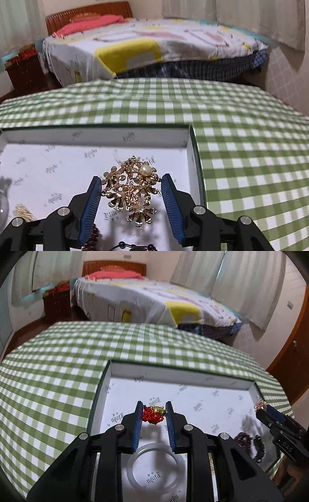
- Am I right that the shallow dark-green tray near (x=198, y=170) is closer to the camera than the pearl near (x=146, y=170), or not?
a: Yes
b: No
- b
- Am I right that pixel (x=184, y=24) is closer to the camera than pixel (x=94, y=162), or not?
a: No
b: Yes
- a
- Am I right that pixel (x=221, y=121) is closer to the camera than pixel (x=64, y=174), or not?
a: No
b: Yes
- a
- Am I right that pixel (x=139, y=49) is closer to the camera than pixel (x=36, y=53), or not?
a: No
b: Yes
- b
